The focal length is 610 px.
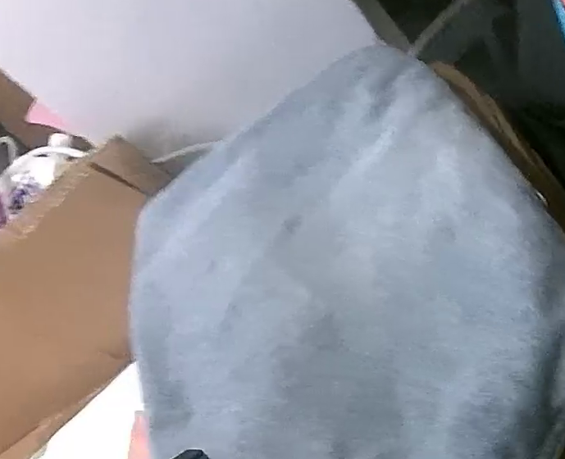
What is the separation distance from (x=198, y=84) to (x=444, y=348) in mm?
303

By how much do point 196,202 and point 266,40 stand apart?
0.460ft

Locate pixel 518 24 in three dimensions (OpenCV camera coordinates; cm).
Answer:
(16.2, -15.4, 39.9)

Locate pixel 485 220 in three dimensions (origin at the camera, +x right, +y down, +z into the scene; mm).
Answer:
(96, -5, 281)

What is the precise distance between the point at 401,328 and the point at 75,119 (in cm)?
32.8

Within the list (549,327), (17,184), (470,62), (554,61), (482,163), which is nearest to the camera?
(549,327)

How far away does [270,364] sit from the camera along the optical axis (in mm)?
304

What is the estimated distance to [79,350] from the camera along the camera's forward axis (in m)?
0.631

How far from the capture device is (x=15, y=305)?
56.8cm

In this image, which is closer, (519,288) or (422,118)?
(519,288)

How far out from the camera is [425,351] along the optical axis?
263 millimetres

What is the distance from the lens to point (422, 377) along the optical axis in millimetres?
257

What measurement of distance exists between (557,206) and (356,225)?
11.5 centimetres

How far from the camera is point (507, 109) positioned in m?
0.410

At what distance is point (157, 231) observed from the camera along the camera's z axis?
1.393 feet

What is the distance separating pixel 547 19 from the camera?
37.0 centimetres

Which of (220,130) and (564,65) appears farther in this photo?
(220,130)

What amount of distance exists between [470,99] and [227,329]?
217 millimetres

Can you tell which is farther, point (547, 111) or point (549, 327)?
point (547, 111)

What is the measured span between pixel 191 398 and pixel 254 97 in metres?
0.258

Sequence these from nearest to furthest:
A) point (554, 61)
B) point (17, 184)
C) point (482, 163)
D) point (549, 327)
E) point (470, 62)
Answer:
point (549, 327) → point (482, 163) → point (554, 61) → point (470, 62) → point (17, 184)

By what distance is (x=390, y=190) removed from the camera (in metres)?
0.330

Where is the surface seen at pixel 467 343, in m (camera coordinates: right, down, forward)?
(0.080, 0.049, 0.252)
